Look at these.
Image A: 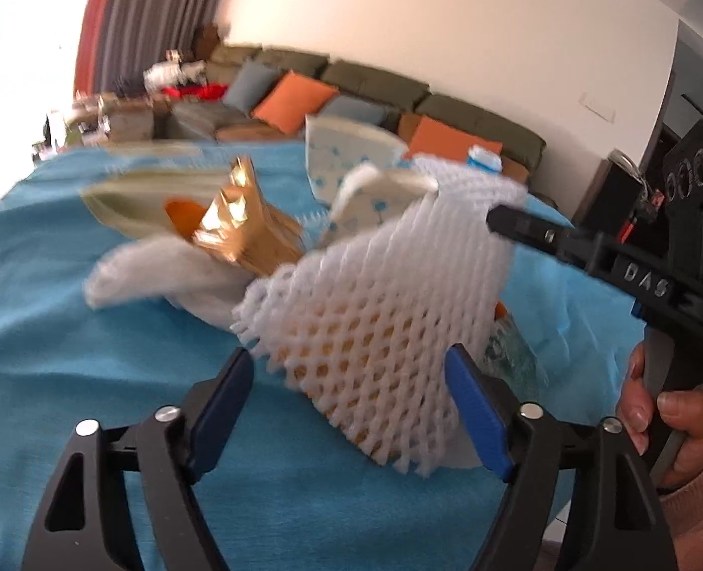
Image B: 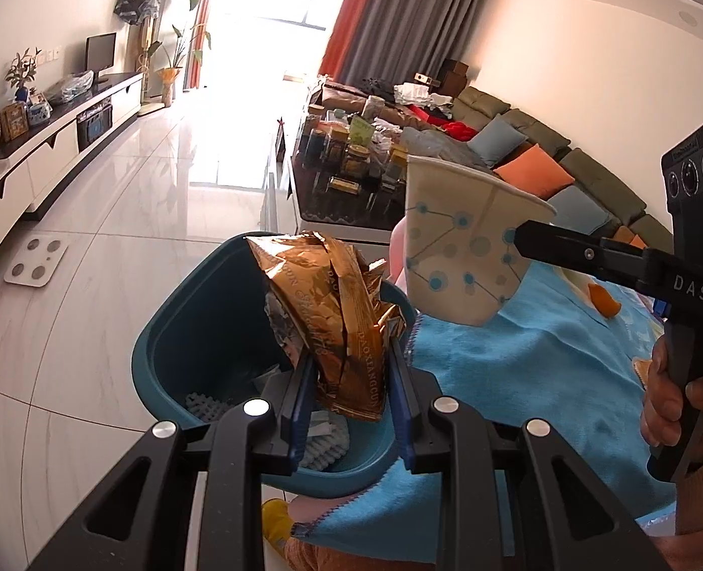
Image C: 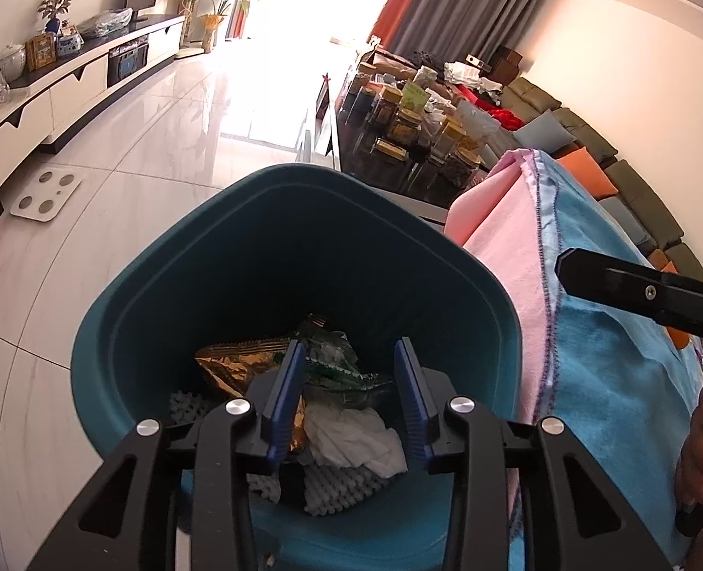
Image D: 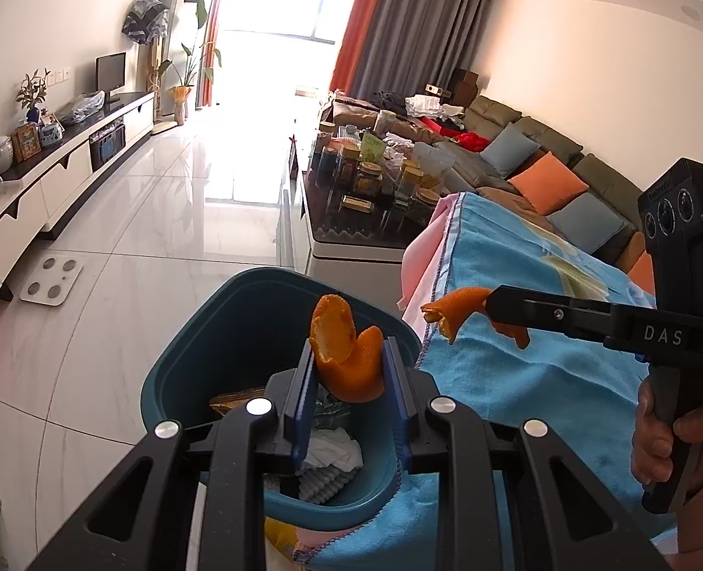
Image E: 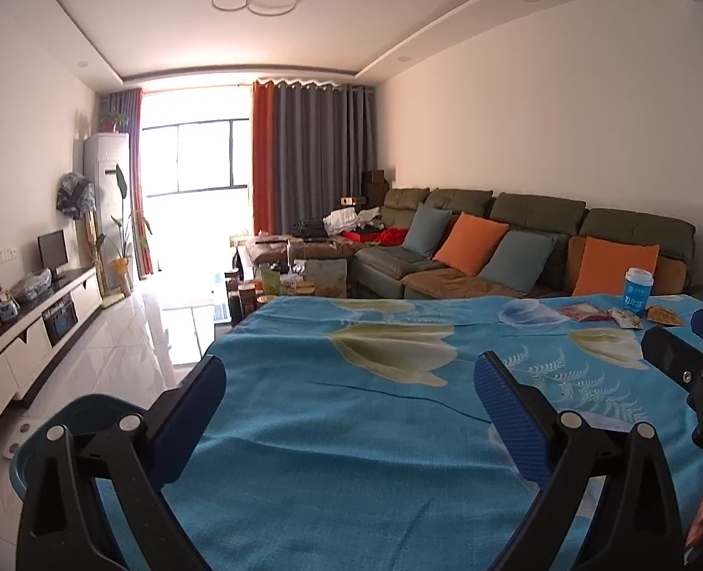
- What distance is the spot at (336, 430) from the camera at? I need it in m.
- About 0.202 metres
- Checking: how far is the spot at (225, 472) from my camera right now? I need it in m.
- About 0.154 metres
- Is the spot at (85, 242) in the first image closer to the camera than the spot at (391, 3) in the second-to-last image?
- Yep
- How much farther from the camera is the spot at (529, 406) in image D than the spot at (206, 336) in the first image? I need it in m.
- 0.036 metres
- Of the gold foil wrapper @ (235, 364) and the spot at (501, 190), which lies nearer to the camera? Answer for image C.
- The gold foil wrapper @ (235, 364)
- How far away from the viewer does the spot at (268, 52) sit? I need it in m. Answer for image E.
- About 2.267 metres
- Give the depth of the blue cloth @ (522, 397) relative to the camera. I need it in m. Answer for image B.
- About 0.153 metres
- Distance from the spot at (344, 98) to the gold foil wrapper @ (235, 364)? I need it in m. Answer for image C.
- About 1.088 metres
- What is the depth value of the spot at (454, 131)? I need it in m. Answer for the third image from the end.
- About 0.788 metres
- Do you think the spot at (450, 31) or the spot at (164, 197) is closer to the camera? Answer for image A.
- The spot at (164, 197)
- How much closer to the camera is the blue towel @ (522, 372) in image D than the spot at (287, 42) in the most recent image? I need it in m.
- 1.913 metres
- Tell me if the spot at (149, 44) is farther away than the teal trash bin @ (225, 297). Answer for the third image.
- Yep
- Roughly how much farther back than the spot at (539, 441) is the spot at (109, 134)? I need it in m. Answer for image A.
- About 0.629 metres
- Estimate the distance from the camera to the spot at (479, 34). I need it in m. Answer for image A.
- About 1.139 metres
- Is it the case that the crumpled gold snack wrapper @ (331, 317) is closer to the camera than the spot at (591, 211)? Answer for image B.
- Yep
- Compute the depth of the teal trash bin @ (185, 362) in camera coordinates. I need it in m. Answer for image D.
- About 0.205 metres
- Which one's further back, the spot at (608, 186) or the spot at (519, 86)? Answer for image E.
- The spot at (519, 86)
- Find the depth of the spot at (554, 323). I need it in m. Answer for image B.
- About 0.216 metres
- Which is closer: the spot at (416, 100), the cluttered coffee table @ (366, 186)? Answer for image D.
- The cluttered coffee table @ (366, 186)
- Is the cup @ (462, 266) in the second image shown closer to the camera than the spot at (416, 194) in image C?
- Yep
